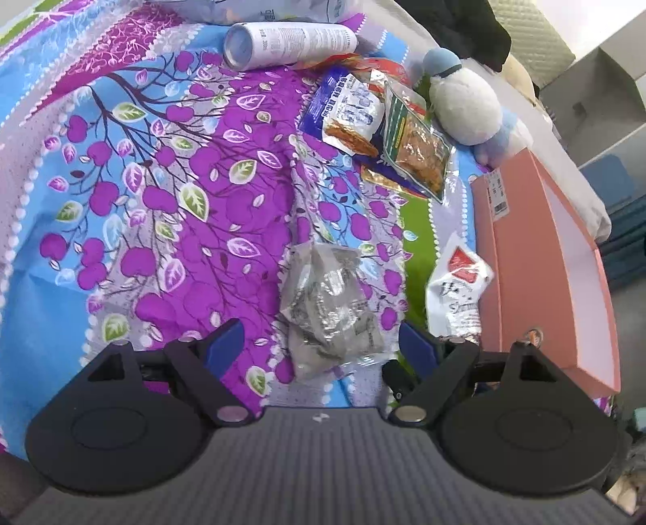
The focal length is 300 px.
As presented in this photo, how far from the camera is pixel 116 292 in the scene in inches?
6.00

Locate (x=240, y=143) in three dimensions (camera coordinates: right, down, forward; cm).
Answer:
(-6.9, -9.1, 23.3)

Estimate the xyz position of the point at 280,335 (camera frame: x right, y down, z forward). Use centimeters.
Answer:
(-2.9, 5.5, 19.8)

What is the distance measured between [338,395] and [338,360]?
2.9 centimetres

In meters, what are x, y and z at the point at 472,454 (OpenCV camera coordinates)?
(0.029, 0.039, 0.044)

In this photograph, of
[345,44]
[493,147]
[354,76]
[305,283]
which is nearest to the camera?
[305,283]

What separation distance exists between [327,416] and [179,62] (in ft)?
1.014

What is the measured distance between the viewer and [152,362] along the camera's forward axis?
8.0 centimetres

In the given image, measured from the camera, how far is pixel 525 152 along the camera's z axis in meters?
0.341

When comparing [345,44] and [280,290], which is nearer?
[280,290]

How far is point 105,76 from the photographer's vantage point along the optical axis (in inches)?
6.18

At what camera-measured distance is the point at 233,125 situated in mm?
237

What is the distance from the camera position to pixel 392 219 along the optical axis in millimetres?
307

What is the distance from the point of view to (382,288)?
0.831 feet

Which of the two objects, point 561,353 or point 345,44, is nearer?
point 561,353

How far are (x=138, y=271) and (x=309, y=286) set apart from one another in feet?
0.370

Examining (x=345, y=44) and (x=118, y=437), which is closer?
(x=118, y=437)

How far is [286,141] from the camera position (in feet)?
0.802

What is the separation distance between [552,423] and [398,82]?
422mm

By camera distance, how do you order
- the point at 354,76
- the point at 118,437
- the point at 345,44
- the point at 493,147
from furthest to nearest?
the point at 493,147 > the point at 345,44 > the point at 354,76 > the point at 118,437

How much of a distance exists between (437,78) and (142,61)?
17.15 inches

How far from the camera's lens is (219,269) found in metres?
0.199

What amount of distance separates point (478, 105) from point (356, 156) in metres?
0.262
